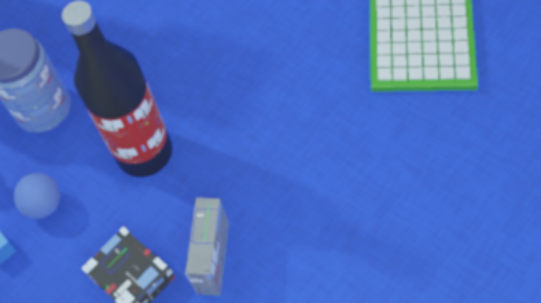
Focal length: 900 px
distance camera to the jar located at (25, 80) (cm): 107.9
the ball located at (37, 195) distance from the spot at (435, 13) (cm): 56.0
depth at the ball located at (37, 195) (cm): 108.1
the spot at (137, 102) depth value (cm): 100.3
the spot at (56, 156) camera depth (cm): 116.5
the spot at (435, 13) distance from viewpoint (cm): 118.9
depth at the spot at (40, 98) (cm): 111.7
